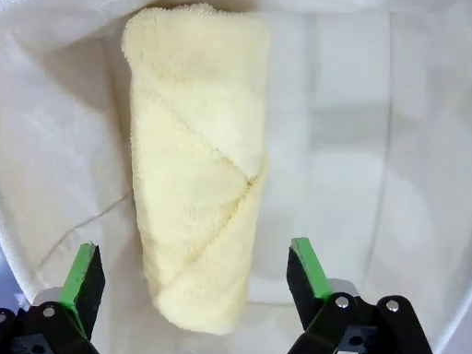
- Determine whether the pale yellow towel at (195, 161) is narrower than 16 centimeters.
- Yes.
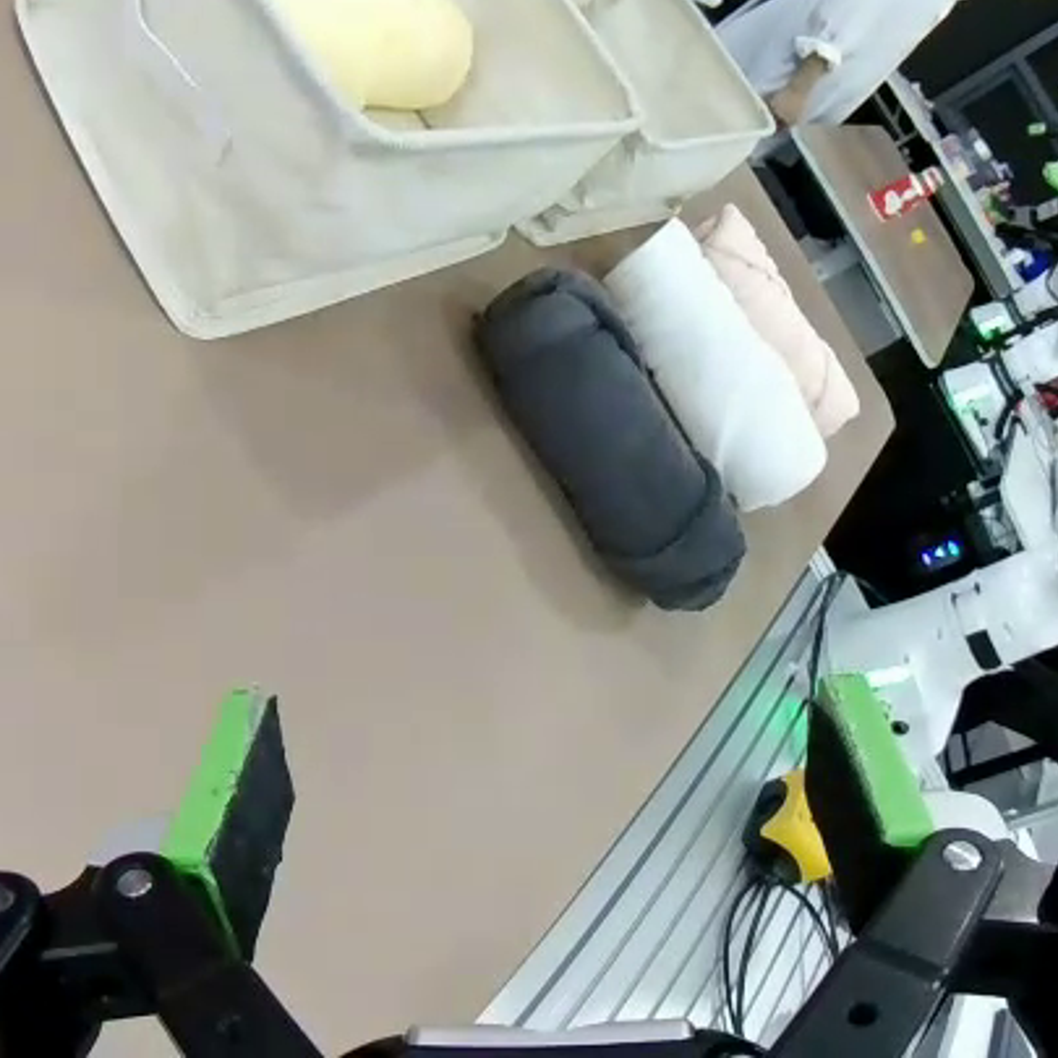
- Determine whether the grey towel at (612, 434) is narrower than 4.9 centimeters.
- No.
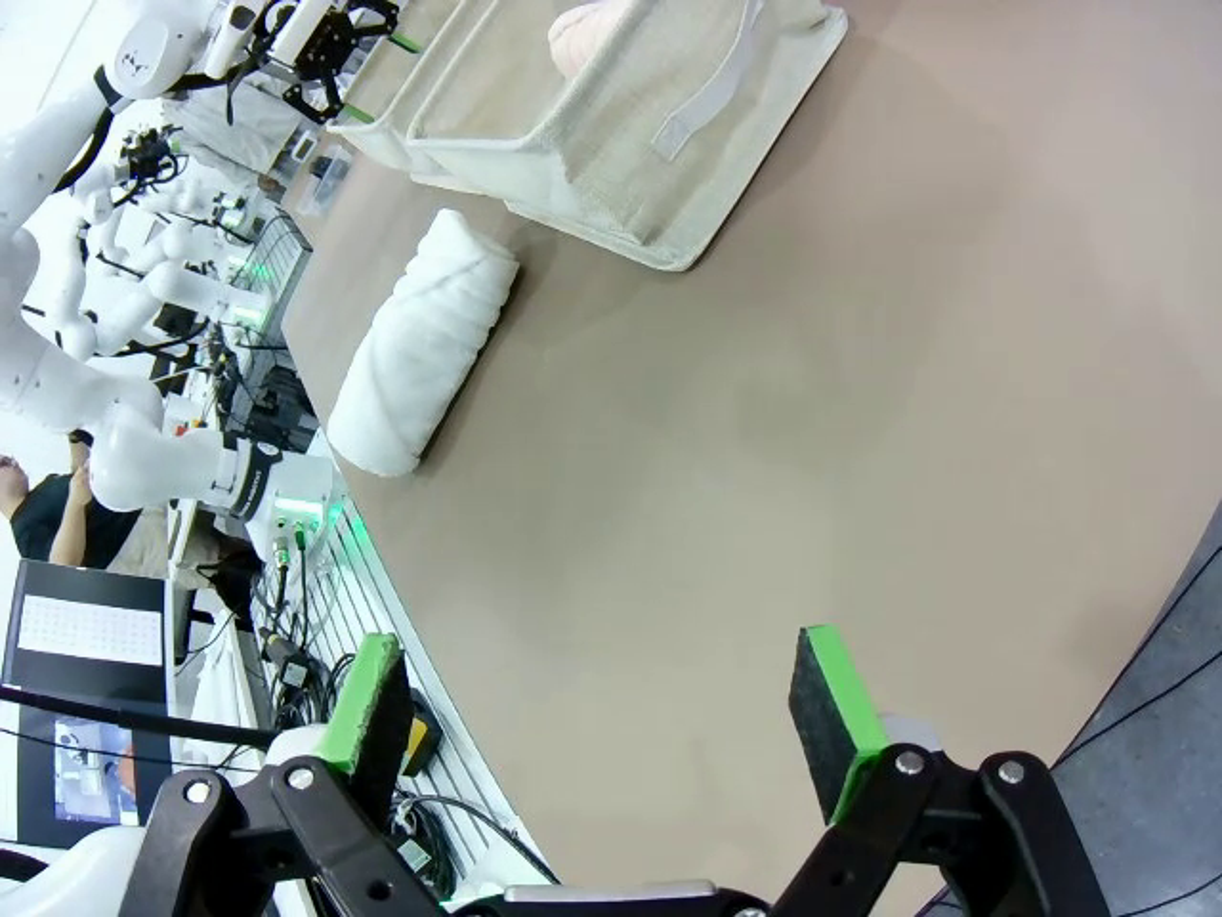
- Determine whether the white towel at (422, 342) is narrower than 4 centimeters.
- No.
